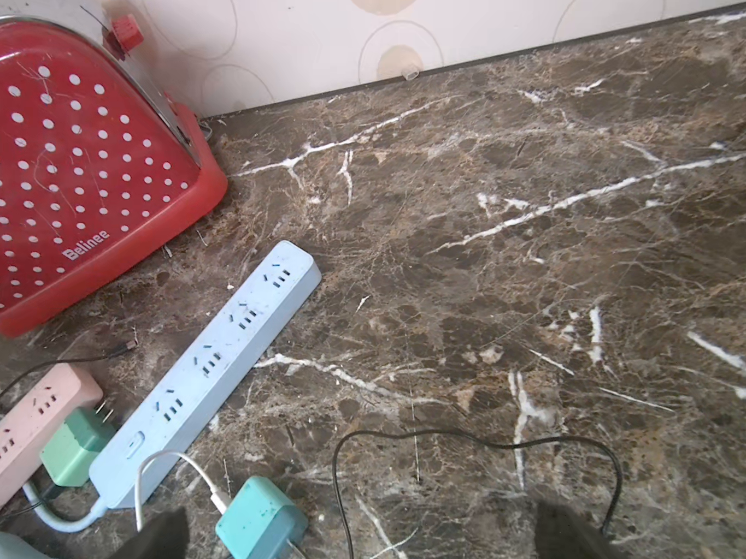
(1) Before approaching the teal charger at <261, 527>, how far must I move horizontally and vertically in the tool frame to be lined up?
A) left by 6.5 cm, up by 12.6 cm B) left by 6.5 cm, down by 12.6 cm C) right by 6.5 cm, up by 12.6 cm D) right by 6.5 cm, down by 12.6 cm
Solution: B) left by 6.5 cm, down by 12.6 cm
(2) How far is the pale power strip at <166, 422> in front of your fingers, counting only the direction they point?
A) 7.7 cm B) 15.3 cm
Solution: B) 15.3 cm
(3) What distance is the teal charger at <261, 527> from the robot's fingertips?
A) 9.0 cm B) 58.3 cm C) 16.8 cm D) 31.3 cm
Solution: C) 16.8 cm
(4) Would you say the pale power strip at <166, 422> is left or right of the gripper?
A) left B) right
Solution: A) left
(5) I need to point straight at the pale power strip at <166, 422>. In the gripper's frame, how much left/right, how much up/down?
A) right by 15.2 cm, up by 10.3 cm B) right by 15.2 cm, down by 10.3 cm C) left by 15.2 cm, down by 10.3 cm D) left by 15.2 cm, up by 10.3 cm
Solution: C) left by 15.2 cm, down by 10.3 cm
